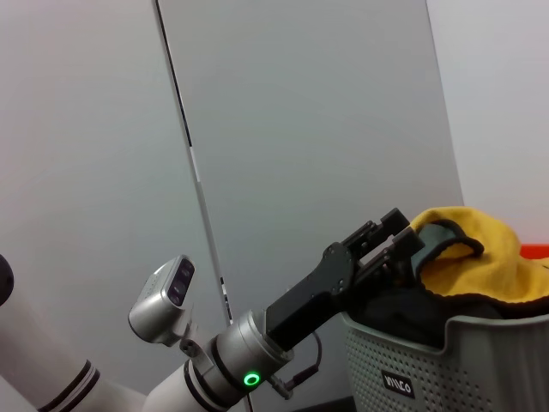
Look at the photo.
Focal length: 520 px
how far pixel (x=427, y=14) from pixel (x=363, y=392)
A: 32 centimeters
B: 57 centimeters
B
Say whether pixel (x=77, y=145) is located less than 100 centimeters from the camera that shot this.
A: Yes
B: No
A
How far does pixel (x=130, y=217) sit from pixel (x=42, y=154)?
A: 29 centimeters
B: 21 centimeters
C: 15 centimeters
C
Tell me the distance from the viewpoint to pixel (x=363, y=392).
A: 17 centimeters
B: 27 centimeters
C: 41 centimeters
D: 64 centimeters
D
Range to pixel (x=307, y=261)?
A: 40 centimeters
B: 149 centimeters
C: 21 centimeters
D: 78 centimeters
D
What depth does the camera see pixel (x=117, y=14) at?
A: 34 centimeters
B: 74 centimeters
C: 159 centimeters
B
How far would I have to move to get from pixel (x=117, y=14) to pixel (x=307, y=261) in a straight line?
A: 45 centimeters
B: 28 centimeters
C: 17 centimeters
A
